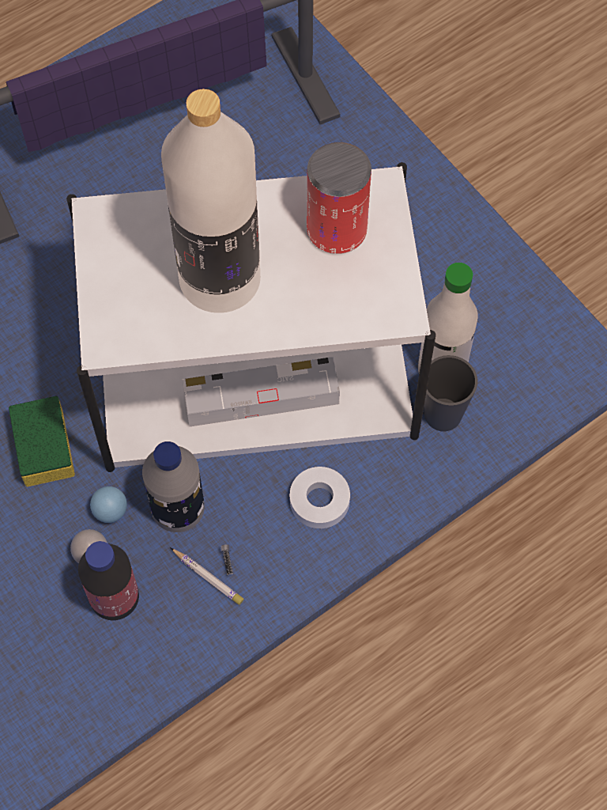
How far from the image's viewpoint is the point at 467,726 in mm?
2535

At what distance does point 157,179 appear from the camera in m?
2.02

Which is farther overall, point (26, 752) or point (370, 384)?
point (370, 384)

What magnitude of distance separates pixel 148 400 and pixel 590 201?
4.536 feet

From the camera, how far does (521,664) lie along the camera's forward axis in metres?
2.58

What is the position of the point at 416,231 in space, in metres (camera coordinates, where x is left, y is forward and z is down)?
(-0.147, 1.991, -0.224)

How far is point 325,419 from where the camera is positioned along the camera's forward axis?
1859 millimetres

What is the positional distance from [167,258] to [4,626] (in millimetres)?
466

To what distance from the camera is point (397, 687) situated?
2.56 meters

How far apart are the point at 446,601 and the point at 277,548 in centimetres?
88.1

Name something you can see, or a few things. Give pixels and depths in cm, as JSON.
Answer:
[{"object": "bottle", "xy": [213, 206], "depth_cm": 145.2}, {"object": "can", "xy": [337, 197], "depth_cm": 156.6}]

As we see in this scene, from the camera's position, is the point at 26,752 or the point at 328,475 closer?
the point at 26,752

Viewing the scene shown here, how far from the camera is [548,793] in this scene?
248.9cm

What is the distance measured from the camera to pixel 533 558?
2659mm

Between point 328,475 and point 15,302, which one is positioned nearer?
point 328,475

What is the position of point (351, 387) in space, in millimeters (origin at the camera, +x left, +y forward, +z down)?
(-58, 1877, -21)

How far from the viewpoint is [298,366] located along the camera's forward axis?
6.063 feet

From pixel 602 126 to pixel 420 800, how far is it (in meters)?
1.37
